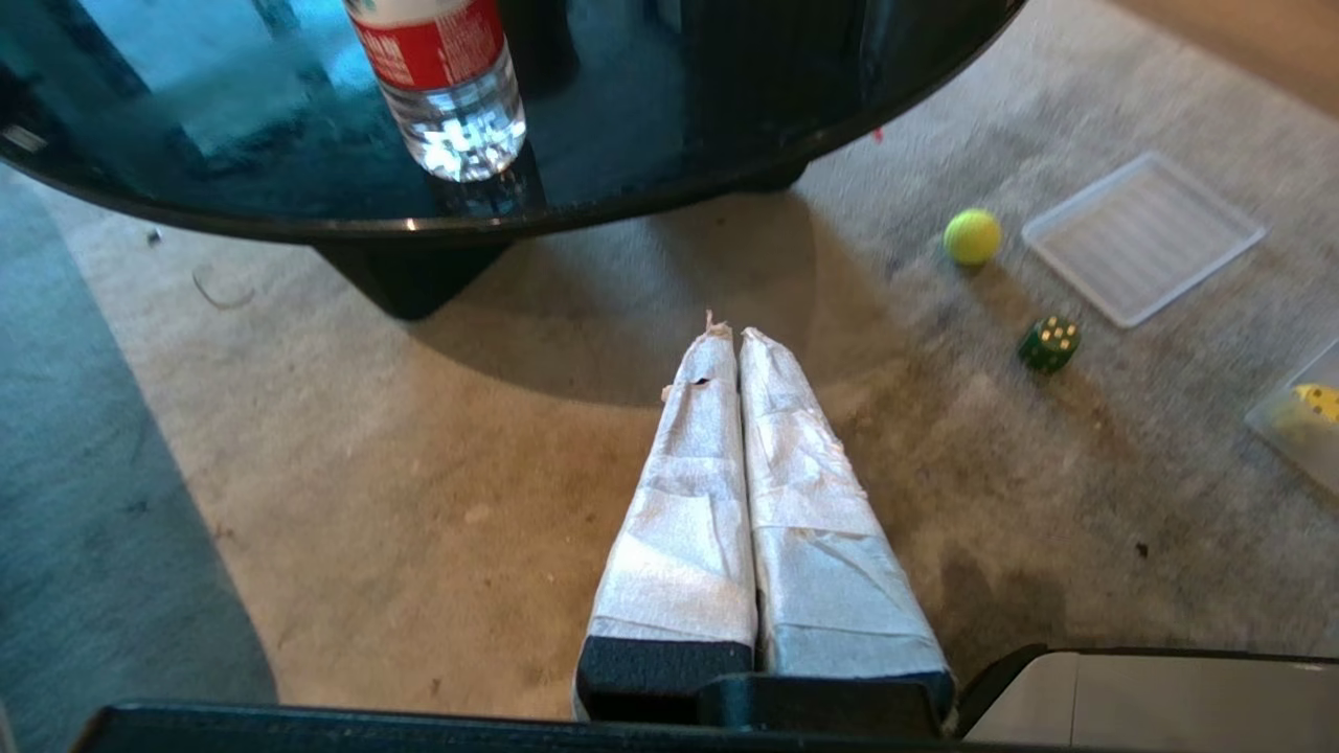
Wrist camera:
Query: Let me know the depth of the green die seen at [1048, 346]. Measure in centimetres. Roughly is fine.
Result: 78 centimetres
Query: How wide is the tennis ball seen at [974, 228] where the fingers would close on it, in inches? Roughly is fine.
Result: 3 inches
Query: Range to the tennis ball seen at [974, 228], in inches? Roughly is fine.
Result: 33 inches
